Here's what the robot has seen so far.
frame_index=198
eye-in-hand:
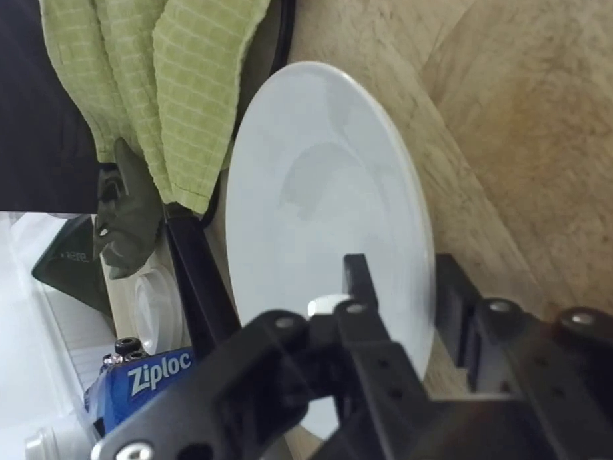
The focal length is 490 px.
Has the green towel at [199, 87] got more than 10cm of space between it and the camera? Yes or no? yes
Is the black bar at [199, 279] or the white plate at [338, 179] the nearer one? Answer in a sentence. In the depth comparison of the black bar at [199, 279] and the white plate at [338, 179], the closer one is the white plate.
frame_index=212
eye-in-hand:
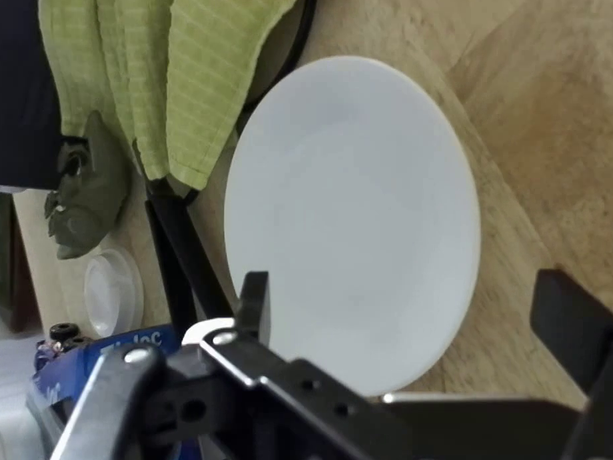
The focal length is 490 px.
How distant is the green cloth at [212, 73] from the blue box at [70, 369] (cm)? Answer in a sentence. The Euclidean distance from the blue box at [70, 369] to the green cloth at [212, 73] measures 24cm.
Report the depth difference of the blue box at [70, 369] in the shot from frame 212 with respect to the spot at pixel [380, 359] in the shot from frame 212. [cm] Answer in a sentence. The blue box at [70, 369] in the shot from frame 212 is farther from the camera than the spot at pixel [380, 359] in the shot from frame 212 by 12cm.
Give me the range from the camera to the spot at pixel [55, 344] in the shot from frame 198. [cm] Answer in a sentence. Measured from the camera, the spot at pixel [55, 344] in the shot from frame 198 is 136cm away.
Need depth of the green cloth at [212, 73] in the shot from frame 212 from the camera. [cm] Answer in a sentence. The camera sees the green cloth at [212, 73] in the shot from frame 212 at a depth of 30cm.
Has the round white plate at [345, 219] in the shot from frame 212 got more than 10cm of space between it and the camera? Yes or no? yes
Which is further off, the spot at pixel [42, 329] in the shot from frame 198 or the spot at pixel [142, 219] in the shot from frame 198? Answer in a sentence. Given the spot at pixel [42, 329] in the shot from frame 198 and the spot at pixel [142, 219] in the shot from frame 198, the farther one from the lens is the spot at pixel [42, 329] in the shot from frame 198.
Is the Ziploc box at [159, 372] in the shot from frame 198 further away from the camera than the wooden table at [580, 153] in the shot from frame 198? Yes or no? yes
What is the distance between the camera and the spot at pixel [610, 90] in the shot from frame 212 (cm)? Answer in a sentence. The camera sees the spot at pixel [610, 90] in the shot from frame 212 at a depth of 18cm.
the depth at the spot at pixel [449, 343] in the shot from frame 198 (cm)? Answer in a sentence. The z-distance from the camera to the spot at pixel [449, 343] in the shot from frame 198 is 15cm.
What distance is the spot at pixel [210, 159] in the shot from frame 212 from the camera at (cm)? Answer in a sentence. The camera sees the spot at pixel [210, 159] in the shot from frame 212 at a depth of 32cm.
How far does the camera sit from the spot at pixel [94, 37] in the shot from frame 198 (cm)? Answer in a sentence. The distance between the lens and the spot at pixel [94, 37] in the shot from frame 198 is 34cm.
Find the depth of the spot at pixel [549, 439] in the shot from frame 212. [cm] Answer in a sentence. In camera coordinates, the spot at pixel [549, 439] in the shot from frame 212 has a depth of 8cm.
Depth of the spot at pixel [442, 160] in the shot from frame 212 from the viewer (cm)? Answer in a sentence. The camera sees the spot at pixel [442, 160] in the shot from frame 212 at a depth of 21cm.
